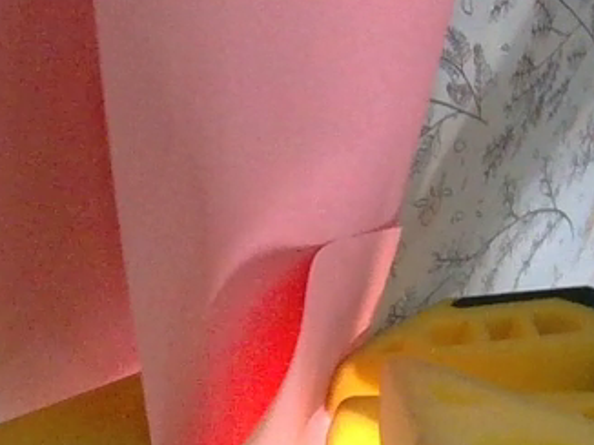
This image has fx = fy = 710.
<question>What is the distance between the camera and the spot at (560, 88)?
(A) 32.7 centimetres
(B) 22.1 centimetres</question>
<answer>(B)</answer>
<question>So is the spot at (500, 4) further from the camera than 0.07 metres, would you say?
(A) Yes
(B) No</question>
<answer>(A)</answer>
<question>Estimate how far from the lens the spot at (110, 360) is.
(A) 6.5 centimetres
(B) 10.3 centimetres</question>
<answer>(B)</answer>
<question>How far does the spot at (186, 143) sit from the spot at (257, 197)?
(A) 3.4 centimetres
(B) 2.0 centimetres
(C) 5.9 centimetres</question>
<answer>(B)</answer>
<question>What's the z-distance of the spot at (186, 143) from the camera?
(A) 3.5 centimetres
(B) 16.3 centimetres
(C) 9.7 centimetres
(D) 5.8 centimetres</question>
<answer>(C)</answer>
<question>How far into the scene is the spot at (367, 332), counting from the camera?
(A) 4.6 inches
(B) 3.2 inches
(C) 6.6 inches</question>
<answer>(C)</answer>
